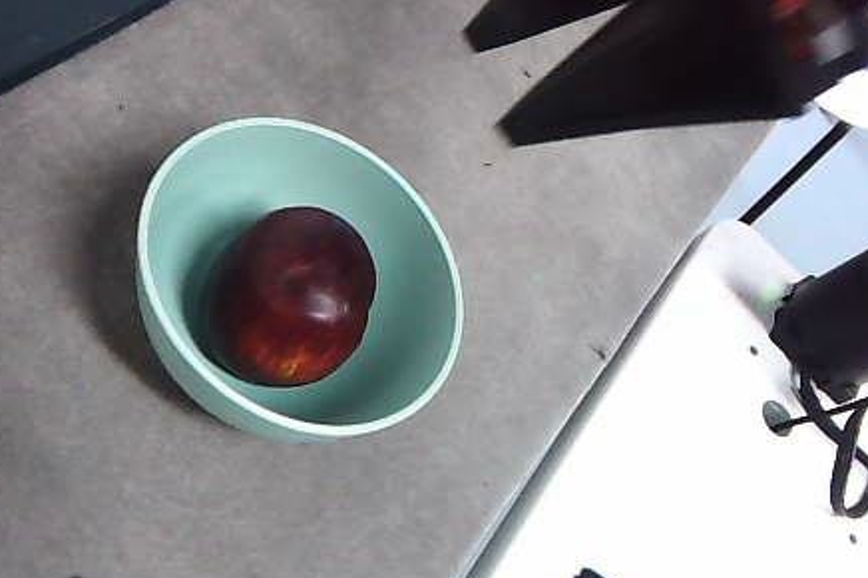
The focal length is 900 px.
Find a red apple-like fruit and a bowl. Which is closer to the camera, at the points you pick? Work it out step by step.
Red apple-like fruit: pixel (291, 286), depth ≈ 30.6 cm
Bowl: pixel (243, 170), depth ≈ 34.4 cm
Depths: 30.6 < 34.4
Answer: red apple-like fruit
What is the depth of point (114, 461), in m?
0.31
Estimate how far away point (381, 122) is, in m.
0.43
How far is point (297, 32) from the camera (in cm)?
42.3
